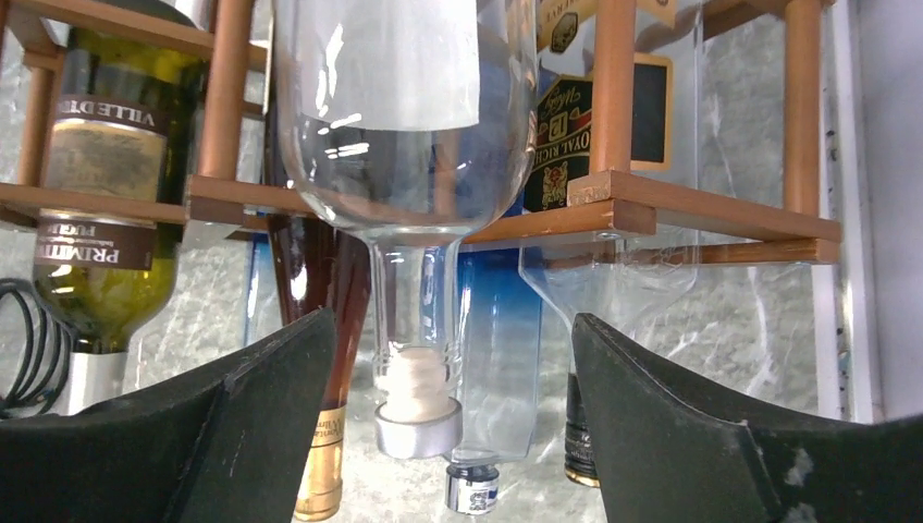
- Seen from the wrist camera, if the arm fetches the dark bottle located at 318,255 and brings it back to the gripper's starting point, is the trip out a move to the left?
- Yes
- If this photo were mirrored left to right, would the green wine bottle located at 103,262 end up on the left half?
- No
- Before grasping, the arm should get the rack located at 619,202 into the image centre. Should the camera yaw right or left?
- Right
